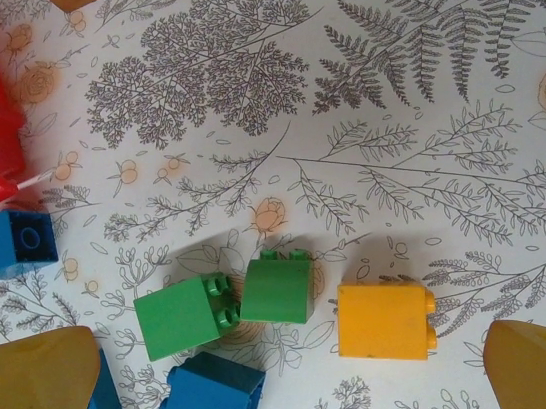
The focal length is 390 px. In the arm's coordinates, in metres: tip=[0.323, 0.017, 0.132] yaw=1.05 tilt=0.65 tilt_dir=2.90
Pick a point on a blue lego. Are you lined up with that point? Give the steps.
Blue lego: pixel (215, 395)
Where the gripper would land if lowered straight down: (334, 300)
Error right in the image ~ -0.054 m
Error up in the image ~ -0.041 m
Image right, in the arm's axes = (cos(yaw), sin(yaw)) = (cos(1.05), sin(1.05)) = (0.498, 0.867)
Image up, in the arm's axes = (-sin(yaw), cos(yaw)) = (-0.867, 0.498)
Move = error right * image right + error up * image up = -0.054 * (0.498, 0.867) + (-0.041) * (-0.867, 0.498) = (0.009, -0.067) m
Goal = tip + move = (0.323, 0.017) + (0.009, -0.067) = (0.332, -0.050) m
Length of the move = sqrt(0.009**2 + (-0.067)**2) = 0.068 m
Lined up (within 0.02 m)? 0.068 >= 0.02, so no
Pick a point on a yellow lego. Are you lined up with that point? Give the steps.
Yellow lego: pixel (384, 320)
Where the gripper would land if lowered straight down: (334, 300)
Error right in the image ~ 0.025 m
Error up in the image ~ -0.006 m
Image right, in the arm's axes = (cos(yaw), sin(yaw)) = (cos(1.05), sin(1.05)) = (0.498, 0.867)
Image up, in the arm's axes = (-sin(yaw), cos(yaw)) = (-0.867, 0.498)
Move = error right * image right + error up * image up = 0.025 * (0.498, 0.867) + (-0.006) * (-0.867, 0.498) = (0.018, 0.019) m
Goal = tip + move = (0.323, 0.017) + (0.018, 0.019) = (0.341, 0.036) m
Length of the move = sqrt(0.018**2 + 0.019**2) = 0.026 m
Lined up (within 0.02 m)? 0.026 >= 0.02, so no
